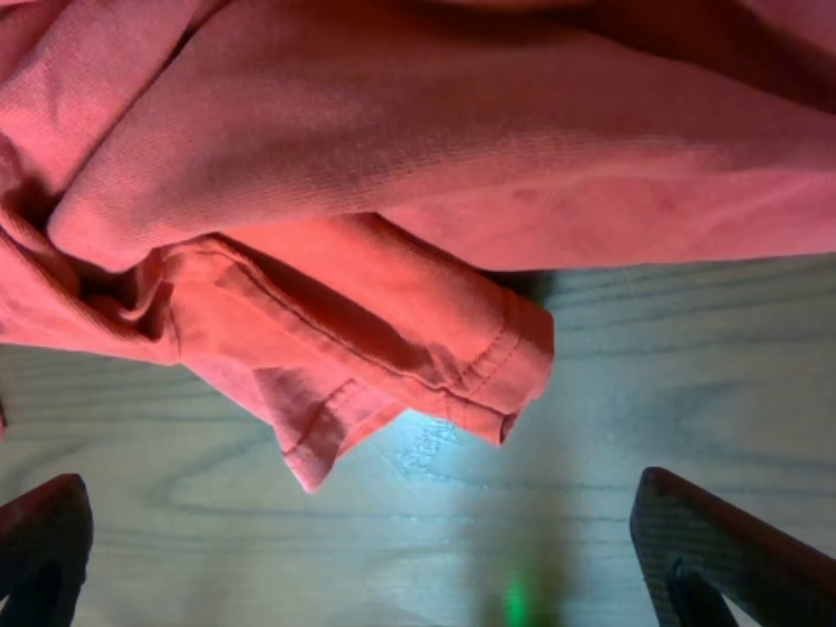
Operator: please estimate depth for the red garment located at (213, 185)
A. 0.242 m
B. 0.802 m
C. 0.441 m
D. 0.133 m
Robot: D.
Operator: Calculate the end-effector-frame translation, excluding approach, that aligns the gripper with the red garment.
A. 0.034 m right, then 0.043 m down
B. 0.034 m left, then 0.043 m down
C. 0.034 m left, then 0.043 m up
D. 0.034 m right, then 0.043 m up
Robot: C.
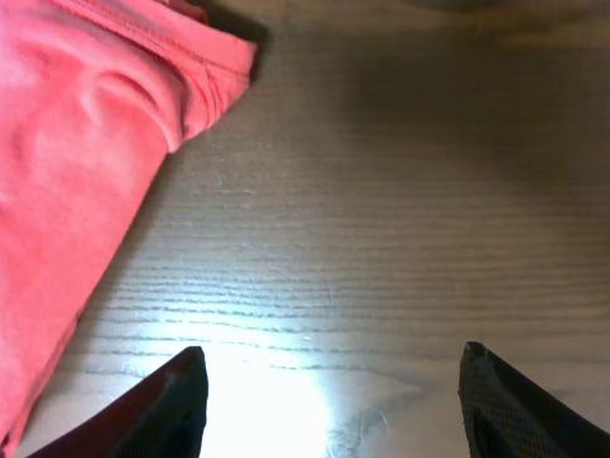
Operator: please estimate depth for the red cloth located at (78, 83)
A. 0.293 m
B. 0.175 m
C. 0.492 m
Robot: B.
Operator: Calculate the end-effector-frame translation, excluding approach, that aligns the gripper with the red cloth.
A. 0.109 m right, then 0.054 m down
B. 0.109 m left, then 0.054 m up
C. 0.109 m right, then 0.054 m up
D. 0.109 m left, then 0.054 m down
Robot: B.
